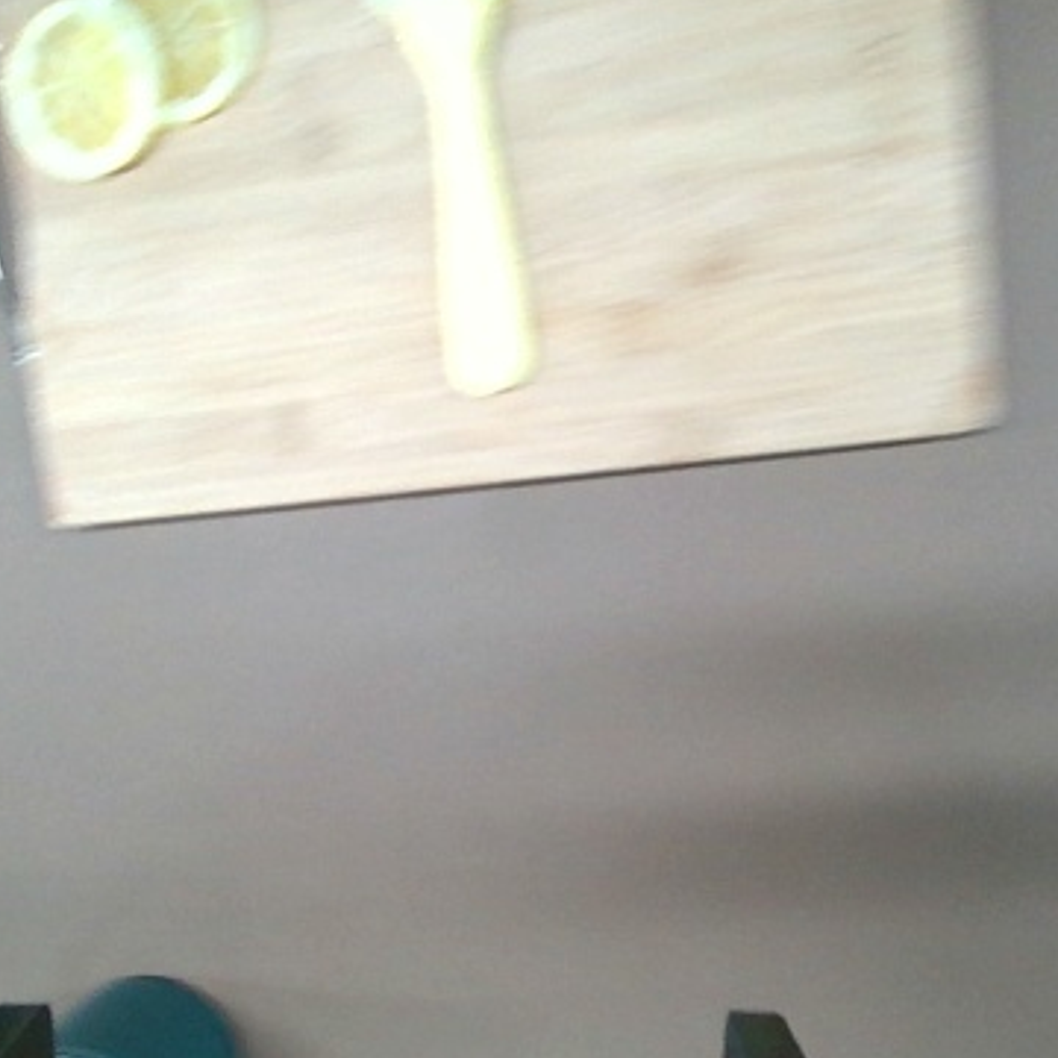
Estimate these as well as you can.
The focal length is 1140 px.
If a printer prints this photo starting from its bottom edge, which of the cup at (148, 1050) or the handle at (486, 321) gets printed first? the cup
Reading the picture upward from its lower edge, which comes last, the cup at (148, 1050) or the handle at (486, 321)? the handle
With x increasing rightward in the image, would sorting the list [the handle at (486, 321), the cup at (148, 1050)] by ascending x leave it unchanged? no
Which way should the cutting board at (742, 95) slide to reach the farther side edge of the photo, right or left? left
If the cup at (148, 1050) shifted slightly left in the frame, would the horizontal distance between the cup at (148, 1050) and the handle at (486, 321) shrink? no
